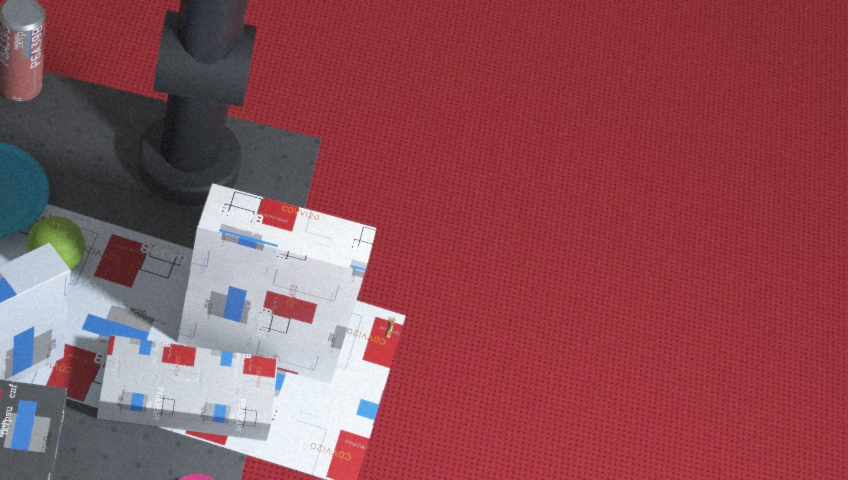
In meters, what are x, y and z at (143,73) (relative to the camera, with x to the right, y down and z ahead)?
(-0.469, -0.279, 3.060)

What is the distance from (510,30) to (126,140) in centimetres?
123.4

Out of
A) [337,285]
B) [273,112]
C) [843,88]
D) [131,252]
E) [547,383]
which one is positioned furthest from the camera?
[843,88]

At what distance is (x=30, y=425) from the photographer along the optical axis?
1889 mm

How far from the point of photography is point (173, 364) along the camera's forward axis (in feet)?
6.501

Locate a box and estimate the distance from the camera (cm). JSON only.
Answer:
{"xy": [188, 388], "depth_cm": 196.8}

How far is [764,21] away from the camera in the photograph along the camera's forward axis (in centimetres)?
343.6

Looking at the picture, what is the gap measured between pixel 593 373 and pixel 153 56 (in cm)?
91.4

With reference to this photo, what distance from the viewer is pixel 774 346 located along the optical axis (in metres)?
2.989

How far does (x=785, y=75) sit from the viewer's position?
336.2 cm

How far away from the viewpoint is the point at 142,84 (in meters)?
3.046

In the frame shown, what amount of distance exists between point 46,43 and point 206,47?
3.809 feet

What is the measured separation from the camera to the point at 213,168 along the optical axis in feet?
7.067

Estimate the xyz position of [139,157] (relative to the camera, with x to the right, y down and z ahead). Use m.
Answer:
(-0.334, -0.097, 2.149)

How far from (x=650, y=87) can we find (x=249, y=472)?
3.574 feet

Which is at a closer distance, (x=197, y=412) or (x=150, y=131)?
(x=197, y=412)

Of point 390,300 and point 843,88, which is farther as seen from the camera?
point 843,88

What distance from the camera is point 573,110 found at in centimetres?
320.6
